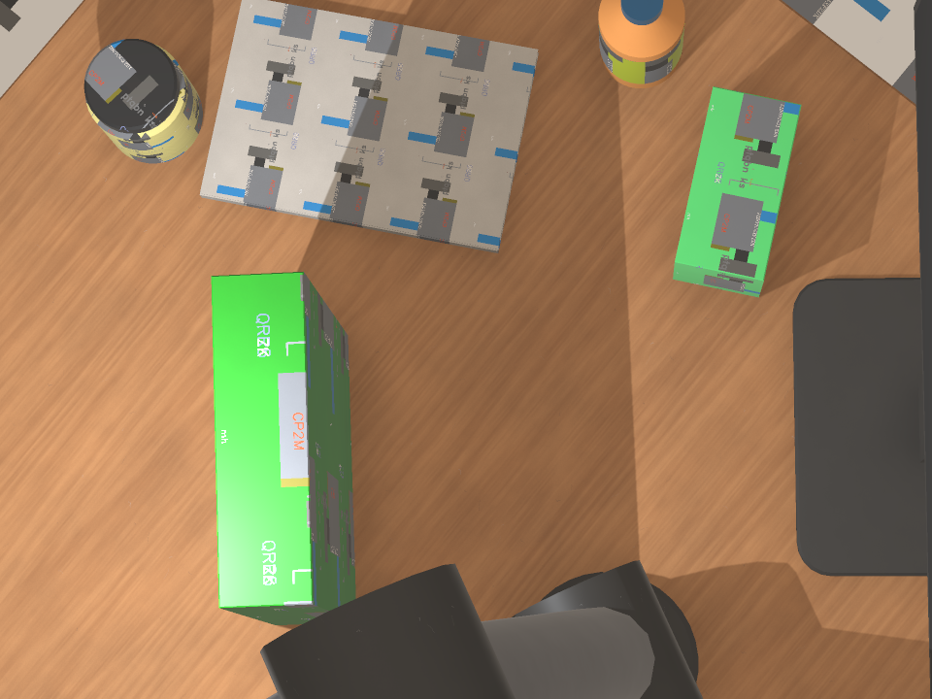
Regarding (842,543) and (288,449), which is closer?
(288,449)

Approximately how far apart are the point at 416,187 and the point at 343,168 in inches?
2.25

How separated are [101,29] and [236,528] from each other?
51.7 cm

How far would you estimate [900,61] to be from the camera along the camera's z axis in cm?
284.4

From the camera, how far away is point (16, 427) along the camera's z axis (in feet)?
6.664

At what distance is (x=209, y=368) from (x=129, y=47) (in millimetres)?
250

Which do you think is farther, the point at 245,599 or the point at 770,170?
the point at 770,170

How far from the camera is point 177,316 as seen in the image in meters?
2.036

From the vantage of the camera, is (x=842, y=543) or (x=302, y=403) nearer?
(x=302, y=403)

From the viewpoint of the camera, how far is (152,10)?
6.794ft

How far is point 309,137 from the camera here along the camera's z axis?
203.8 centimetres

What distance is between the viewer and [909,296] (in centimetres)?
199.6

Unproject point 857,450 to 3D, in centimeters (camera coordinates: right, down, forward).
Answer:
(28.7, 7.4, 198.3)

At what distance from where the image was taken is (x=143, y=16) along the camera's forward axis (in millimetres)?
2070

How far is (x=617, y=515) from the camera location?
6.549 feet

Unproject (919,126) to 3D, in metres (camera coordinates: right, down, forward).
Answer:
(0.314, -0.154, 1.873)

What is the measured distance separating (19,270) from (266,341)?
1.237 feet
